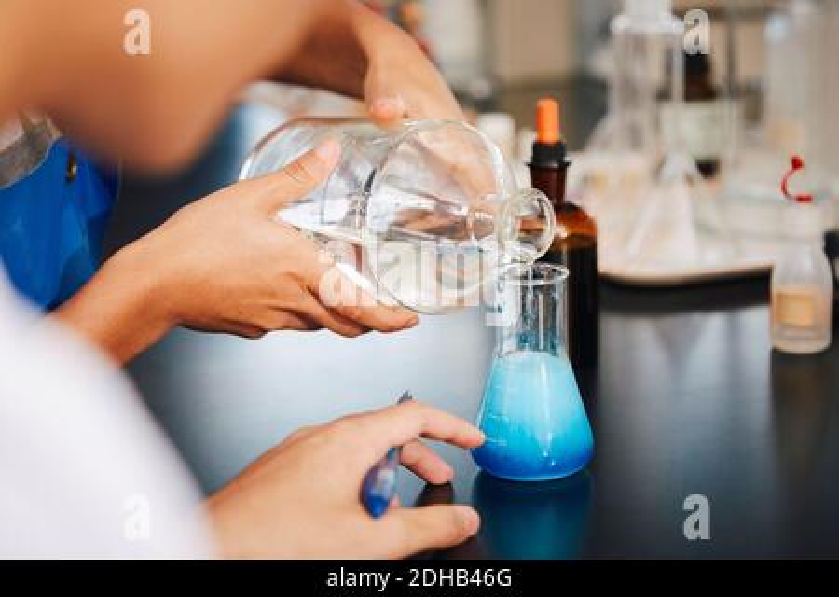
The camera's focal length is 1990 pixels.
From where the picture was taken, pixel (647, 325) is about 1.552 metres away.
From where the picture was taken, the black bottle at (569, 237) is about 1.450 metres away.
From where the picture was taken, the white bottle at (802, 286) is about 1.486 metres away.
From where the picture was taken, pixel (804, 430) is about 1.320 metres away.
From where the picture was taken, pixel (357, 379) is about 1.449 metres away.
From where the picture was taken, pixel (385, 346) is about 1.526 metres away.
